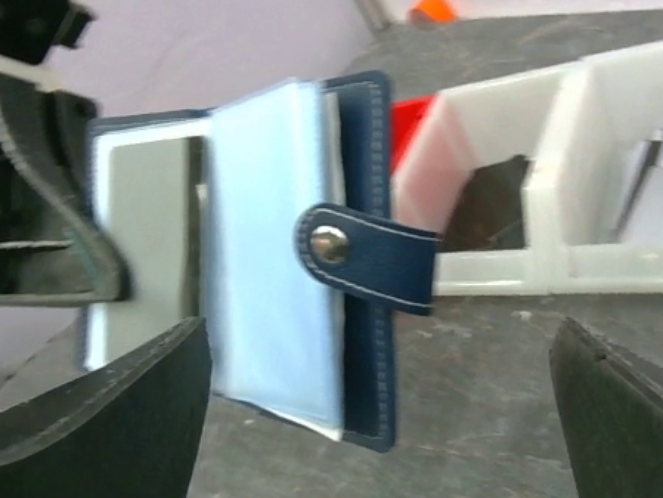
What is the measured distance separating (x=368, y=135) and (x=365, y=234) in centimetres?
2.6

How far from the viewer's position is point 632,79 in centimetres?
43.6

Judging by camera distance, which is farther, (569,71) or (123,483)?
(569,71)

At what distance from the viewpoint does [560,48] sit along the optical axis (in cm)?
64.2

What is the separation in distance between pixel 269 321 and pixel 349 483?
0.798ft

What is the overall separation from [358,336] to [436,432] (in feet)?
0.802

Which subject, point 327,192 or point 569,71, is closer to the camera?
point 327,192

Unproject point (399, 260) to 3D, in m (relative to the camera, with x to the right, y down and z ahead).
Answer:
(0.017, 0.003, 0.156)

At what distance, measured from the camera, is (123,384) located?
104 millimetres

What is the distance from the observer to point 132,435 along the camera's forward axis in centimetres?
10.5

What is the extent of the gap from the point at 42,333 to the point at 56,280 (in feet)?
2.082

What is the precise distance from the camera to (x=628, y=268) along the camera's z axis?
353mm

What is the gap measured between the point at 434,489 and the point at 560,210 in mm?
181

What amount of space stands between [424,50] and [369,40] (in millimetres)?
216

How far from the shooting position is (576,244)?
392 millimetres

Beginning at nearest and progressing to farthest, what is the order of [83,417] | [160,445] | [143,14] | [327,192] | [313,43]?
[83,417] → [160,445] → [327,192] → [143,14] → [313,43]

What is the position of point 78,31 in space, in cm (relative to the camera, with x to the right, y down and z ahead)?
(-12.3, -10.7, 32.6)

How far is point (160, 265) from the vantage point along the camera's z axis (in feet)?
0.771

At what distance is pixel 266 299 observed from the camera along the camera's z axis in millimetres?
193

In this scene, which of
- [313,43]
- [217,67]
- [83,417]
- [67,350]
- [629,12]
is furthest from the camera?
[313,43]

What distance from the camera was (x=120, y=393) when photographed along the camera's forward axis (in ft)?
0.332

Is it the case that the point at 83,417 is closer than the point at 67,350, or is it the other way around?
the point at 83,417

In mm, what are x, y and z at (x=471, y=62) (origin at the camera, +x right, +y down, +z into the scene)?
(161, -212, 718)
